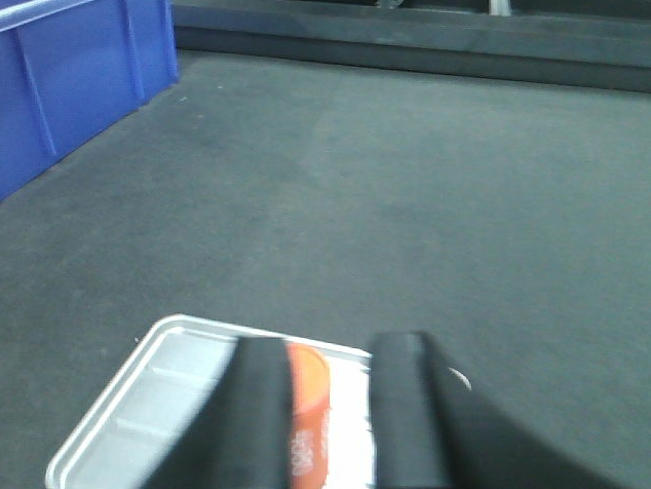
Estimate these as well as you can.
So how far away from us is the spot at column 434, row 328 in this picture, in centimeters? A rough figure will do. Format: JSON
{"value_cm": 40}

Could you estimate how much farther the spot at column 585, row 264 is from the camera than the spot at column 514, row 329, in centimeters? A rough figure will do. Format: JSON
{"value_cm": 6}

Between the spot at column 288, row 197 and the spot at column 220, row 35, how much farther out is the latter, in centimeters? A rough figure will do. Format: JSON
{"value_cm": 38}

Work out how far the spot at column 514, row 329 is from the spot at column 288, row 197. Give it in centimeters. A rough figure will do. Format: JSON
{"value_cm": 27}

What is the distance between the camera and the spot at column 481, row 402, in centimeters? A rough figure will do. Format: JSON
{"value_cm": 8}

How far does the spot at column 441, row 314 lie from the point of view of this shot, in centimeters? A rough figure will do. Format: JSON
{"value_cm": 41}

